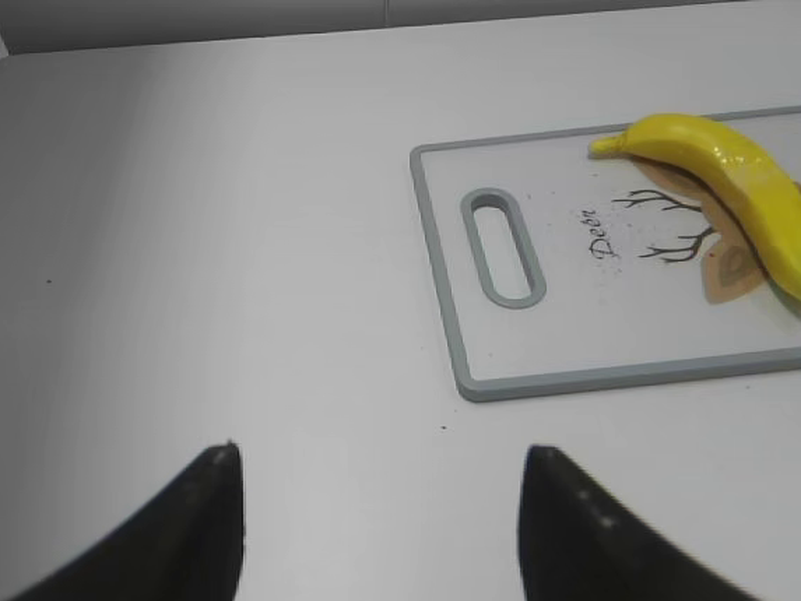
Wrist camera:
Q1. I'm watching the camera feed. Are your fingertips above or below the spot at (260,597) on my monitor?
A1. In the image, the fingertips are above the spot at (260,597).

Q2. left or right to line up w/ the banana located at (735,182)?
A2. Right, that's it.

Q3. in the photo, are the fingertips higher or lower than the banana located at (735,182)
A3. In the photo, the fingertips appear lower than the banana located at (735,182).

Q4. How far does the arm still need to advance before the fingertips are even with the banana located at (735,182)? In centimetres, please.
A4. Around 34.4cm forward.

